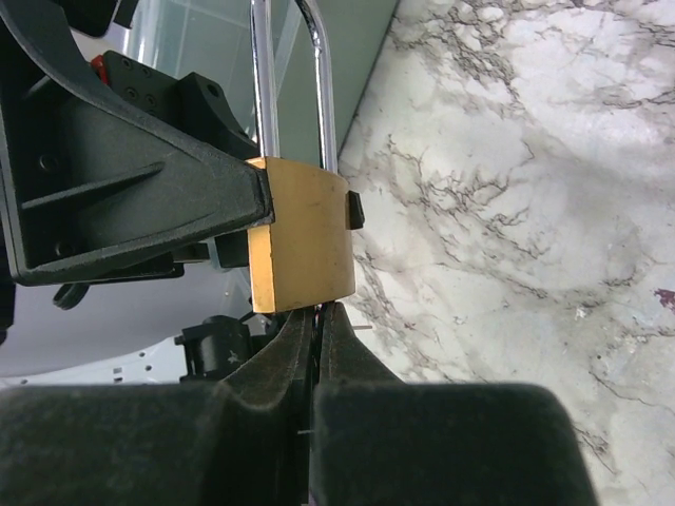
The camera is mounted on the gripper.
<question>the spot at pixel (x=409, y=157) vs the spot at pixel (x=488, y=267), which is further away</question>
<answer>The spot at pixel (x=409, y=157).</answer>
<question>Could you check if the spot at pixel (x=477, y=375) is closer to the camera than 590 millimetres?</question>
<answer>Yes.</answer>
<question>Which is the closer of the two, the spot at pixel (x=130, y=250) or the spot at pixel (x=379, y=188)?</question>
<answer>The spot at pixel (x=130, y=250).</answer>
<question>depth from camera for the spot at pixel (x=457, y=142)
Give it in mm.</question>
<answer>339 millimetres.</answer>
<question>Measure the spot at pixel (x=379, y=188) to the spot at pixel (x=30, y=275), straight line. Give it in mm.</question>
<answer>331 millimetres.</answer>
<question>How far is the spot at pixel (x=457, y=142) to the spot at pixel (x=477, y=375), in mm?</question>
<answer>187 millimetres.</answer>
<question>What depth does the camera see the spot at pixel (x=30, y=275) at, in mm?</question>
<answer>126 millimetres.</answer>
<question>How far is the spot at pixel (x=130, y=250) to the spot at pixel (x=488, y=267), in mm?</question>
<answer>258 millimetres.</answer>
